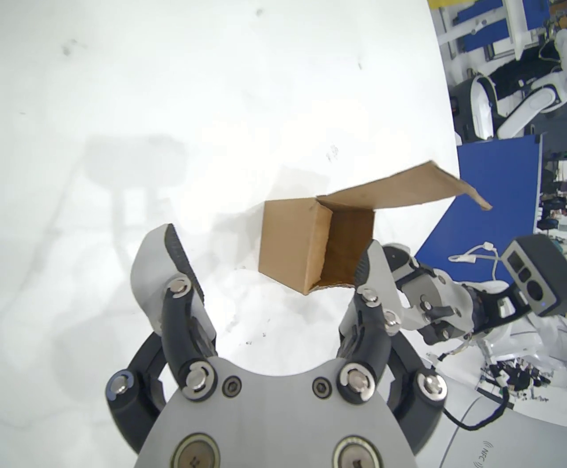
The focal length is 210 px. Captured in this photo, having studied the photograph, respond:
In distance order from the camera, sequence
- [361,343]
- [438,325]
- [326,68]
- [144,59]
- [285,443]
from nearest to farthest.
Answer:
1. [285,443]
2. [361,343]
3. [144,59]
4. [438,325]
5. [326,68]

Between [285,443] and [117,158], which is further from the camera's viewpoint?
[117,158]

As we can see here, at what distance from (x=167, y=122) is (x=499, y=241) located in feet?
3.625

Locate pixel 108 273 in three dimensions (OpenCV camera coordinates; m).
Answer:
(-0.133, 0.027, 0.163)

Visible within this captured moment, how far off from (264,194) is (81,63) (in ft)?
0.579

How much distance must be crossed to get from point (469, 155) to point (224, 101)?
106.0 cm

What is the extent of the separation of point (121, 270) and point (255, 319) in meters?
0.144

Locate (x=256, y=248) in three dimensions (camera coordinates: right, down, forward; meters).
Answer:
(-0.021, 0.010, 0.234)

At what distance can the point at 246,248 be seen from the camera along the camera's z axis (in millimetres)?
228

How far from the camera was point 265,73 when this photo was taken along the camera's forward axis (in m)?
0.214

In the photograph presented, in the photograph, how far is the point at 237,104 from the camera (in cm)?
20.2

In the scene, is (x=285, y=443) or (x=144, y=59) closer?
(x=285, y=443)

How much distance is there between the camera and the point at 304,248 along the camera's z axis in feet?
0.592

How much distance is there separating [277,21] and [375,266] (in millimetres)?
272

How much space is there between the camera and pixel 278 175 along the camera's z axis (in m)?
0.238

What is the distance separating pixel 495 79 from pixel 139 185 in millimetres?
3081

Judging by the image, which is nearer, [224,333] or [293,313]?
[224,333]

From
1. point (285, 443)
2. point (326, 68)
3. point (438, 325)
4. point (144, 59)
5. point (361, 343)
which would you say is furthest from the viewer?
point (326, 68)

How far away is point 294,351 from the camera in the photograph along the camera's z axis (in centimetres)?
28.5

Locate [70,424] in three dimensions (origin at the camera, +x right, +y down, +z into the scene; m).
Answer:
(-0.174, 0.156, 0.156)

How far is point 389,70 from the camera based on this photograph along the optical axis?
1.059ft

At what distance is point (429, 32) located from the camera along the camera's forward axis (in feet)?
1.242

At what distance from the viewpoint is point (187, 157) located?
18.5 centimetres
